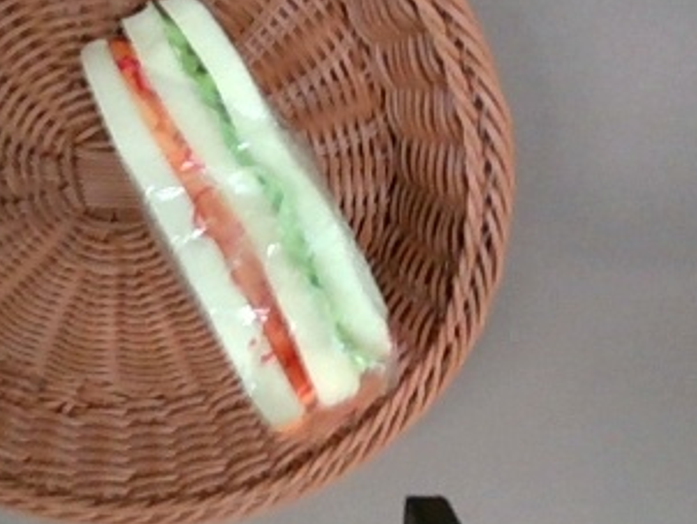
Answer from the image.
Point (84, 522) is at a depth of 375 millimeters.
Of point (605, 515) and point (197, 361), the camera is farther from point (605, 515).
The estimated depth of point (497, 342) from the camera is 407 millimeters.
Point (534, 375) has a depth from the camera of 417 millimeters.
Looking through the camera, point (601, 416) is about 430 millimeters away.
